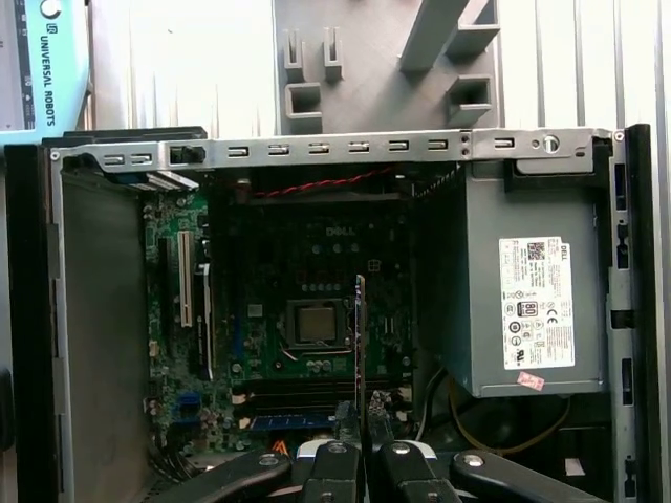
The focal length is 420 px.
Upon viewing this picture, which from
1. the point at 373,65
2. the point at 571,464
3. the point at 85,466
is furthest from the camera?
the point at 373,65

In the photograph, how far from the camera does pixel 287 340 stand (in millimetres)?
379

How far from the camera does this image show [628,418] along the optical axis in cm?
23.5

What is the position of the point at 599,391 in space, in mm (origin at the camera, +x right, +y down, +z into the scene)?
(157, 80, 244)

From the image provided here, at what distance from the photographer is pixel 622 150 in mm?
236

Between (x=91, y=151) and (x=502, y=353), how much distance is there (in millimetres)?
260

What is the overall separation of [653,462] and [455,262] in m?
0.15

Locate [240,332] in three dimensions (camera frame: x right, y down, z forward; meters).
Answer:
(-0.086, 0.070, 0.382)

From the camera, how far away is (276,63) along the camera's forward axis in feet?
1.30

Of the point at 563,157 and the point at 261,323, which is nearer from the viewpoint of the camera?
the point at 563,157

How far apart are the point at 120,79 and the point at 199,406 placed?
320 millimetres

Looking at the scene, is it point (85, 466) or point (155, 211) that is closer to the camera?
point (85, 466)

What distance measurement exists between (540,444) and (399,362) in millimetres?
139

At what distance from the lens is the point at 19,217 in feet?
0.74

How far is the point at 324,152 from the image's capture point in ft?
0.75

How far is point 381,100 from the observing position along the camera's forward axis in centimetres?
39.5

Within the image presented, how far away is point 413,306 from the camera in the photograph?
391 millimetres

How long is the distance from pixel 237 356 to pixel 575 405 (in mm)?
275

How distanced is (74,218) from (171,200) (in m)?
0.10

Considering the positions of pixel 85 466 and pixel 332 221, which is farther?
pixel 332 221

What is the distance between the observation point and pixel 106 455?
1.013 ft

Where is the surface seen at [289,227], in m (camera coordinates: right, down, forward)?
(-0.041, -0.027, 0.384)

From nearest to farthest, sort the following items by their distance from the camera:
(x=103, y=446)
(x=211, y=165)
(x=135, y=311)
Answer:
(x=211, y=165)
(x=103, y=446)
(x=135, y=311)
